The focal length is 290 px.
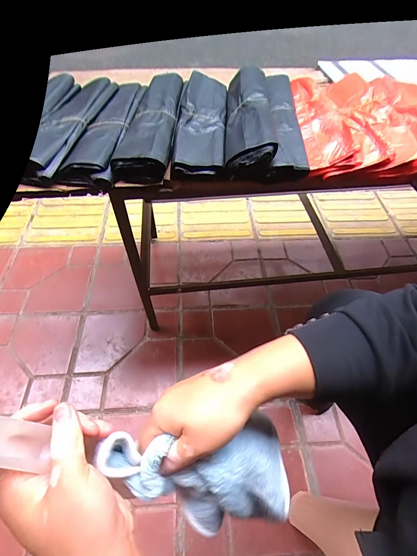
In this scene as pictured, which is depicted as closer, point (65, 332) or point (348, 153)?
point (348, 153)

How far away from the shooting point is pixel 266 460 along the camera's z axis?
0.309 m

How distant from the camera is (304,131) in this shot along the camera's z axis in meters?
0.532

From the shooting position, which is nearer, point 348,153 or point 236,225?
point 348,153

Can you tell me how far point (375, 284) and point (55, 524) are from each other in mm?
1113

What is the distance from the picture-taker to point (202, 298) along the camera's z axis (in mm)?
971

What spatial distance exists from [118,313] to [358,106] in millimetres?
844

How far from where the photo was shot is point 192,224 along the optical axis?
1.198 m

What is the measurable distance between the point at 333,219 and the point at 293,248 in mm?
292

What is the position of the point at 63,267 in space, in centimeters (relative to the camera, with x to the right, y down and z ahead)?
(-53.1, -3.8, 105.1)

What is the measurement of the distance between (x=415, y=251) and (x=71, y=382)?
56.30 inches

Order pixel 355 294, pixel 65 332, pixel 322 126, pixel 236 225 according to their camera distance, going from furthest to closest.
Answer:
pixel 236 225 → pixel 65 332 → pixel 322 126 → pixel 355 294

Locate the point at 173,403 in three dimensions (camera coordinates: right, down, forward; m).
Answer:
(-0.032, 0.117, 0.267)

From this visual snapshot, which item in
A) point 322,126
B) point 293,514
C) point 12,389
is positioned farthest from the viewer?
point 12,389

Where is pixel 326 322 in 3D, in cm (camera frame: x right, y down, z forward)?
(12.9, 4.8, 31.5)

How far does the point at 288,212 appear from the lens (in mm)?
1281

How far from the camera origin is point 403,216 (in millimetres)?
1362

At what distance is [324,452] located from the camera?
72.6 cm

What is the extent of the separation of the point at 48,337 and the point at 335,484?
87.6 cm

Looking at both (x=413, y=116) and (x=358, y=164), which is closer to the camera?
(x=358, y=164)

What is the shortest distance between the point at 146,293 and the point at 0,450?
54.9 cm

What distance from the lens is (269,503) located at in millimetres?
302

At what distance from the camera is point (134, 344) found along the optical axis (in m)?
0.874
